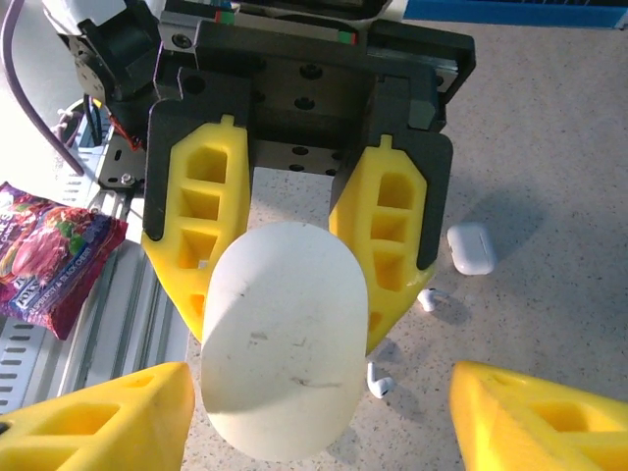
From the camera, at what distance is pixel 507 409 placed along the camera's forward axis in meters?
0.067

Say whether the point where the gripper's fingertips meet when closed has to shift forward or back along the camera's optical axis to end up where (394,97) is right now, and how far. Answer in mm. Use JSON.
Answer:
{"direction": "forward", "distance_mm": 17}

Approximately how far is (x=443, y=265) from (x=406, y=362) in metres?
0.113

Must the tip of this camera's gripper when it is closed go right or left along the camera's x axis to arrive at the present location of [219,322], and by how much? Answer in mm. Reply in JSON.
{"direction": "left", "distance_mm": 24}

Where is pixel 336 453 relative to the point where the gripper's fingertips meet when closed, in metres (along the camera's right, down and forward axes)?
(0.016, 0.150, 0.236)

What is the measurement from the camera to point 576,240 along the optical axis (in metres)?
0.436

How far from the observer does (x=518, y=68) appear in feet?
1.851

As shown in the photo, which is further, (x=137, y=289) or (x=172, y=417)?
(x=137, y=289)

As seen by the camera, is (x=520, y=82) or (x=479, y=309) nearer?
(x=479, y=309)

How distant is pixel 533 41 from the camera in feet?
1.946

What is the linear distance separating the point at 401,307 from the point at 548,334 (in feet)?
1.162

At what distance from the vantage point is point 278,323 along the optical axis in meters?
0.092

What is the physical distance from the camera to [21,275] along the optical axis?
0.351 metres

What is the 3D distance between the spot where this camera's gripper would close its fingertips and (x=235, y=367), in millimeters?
21

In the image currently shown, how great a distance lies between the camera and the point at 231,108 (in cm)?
10.7

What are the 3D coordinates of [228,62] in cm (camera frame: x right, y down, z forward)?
(-2.5, -5.1, 11.0)

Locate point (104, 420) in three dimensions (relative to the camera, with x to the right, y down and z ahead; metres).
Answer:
(-0.039, 0.034, 0.071)

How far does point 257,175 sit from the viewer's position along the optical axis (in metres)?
0.453

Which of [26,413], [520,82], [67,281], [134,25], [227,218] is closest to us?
[26,413]

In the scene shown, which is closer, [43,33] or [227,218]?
[227,218]

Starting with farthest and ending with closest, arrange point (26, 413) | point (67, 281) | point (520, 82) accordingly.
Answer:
point (520, 82), point (67, 281), point (26, 413)

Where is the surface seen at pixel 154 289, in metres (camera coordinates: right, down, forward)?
(-0.163, 0.051, 0.387)

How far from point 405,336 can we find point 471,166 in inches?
9.28

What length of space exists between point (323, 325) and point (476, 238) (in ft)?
1.169

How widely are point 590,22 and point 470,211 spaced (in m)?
0.472

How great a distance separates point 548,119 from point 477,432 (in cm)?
56.2

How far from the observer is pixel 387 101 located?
0.361 ft
